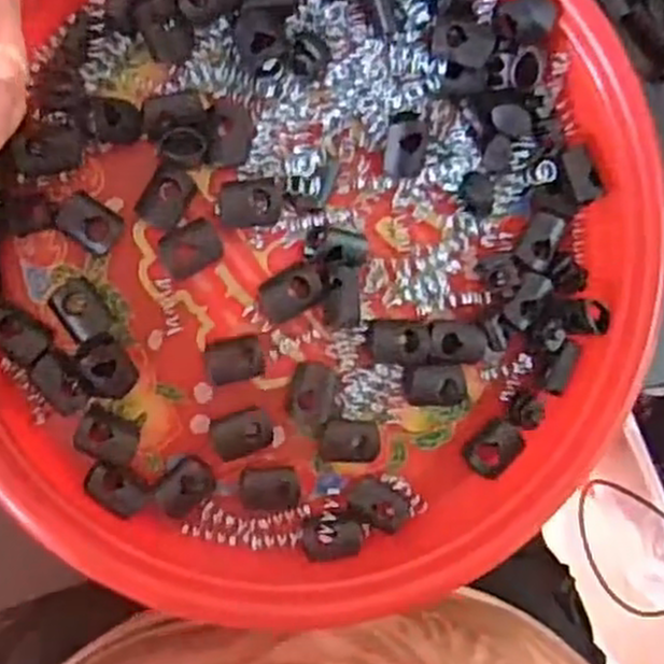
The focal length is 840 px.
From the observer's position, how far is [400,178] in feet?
0.94

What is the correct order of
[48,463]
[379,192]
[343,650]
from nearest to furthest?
[48,463] < [379,192] < [343,650]

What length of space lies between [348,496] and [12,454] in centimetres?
11.2

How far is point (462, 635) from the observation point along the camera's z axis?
339 millimetres

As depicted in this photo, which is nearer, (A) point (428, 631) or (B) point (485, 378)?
(B) point (485, 378)

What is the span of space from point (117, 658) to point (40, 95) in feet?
0.73

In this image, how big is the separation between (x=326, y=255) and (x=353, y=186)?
0.03 m

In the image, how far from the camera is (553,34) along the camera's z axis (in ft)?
0.94

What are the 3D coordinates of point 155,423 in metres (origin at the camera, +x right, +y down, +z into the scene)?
(-0.059, 0.031, 0.276)

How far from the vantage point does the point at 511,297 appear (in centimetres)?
29.8

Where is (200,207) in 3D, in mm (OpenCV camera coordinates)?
(-44, -42, 278)

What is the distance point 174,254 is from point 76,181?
0.130 ft

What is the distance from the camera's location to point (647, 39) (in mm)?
315

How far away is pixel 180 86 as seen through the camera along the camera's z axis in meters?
0.27

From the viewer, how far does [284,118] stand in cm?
27.5

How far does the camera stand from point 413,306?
29.4 centimetres

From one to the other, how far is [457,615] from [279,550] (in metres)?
0.10

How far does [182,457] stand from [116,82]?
12.6 centimetres

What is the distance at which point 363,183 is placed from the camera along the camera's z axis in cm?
28.5

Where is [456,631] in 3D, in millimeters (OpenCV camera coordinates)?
(49, 119, 341)

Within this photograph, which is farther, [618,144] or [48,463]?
[618,144]

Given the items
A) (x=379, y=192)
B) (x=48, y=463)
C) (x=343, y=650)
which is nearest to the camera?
(x=48, y=463)

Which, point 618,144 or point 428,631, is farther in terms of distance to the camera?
point 428,631
